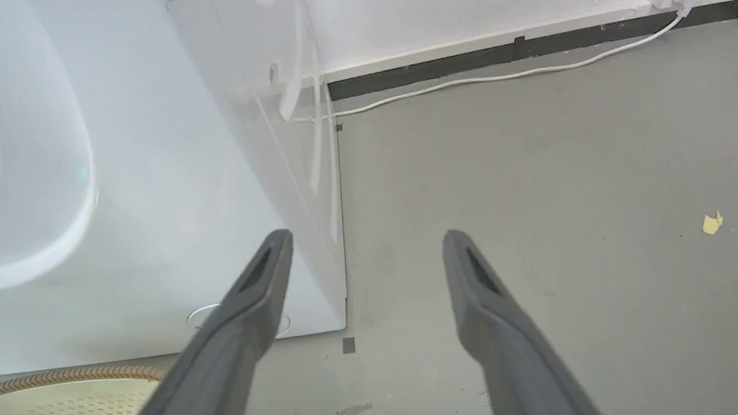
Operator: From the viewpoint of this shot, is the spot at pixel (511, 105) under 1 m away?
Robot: yes
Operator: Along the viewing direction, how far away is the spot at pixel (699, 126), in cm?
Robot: 61 cm
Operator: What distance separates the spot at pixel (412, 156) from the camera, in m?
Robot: 0.68 m
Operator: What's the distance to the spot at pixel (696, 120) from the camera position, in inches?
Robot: 24 in
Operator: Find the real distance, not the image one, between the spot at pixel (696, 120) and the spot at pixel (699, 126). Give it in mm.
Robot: 15 mm
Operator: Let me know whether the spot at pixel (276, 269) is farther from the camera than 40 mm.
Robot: yes
